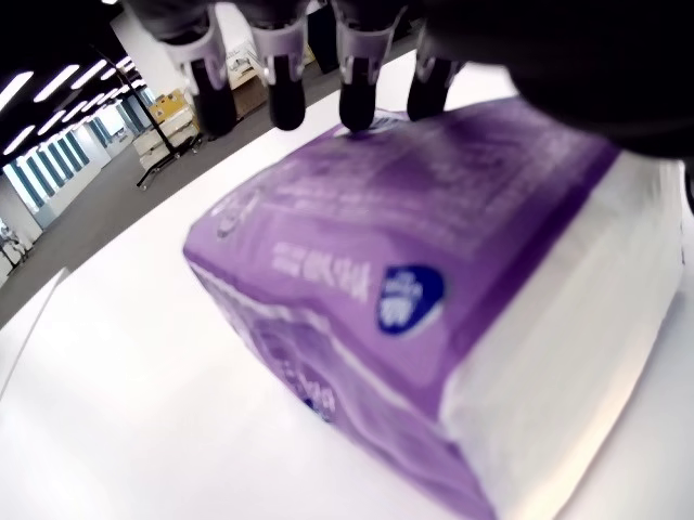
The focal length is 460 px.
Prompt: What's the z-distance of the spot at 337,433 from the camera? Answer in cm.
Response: 15.2 centimetres

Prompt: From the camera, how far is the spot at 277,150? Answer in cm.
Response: 48.3 centimetres

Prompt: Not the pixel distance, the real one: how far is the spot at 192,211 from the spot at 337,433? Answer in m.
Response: 0.376 metres

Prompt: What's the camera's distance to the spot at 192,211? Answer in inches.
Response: 18.5 inches

